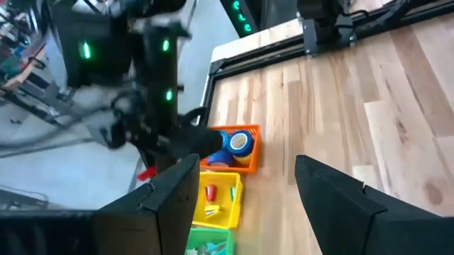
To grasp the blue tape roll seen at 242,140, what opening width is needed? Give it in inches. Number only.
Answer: 2.2
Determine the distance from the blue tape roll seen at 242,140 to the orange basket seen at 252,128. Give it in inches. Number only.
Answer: 1.5
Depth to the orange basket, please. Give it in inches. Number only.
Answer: 21.4
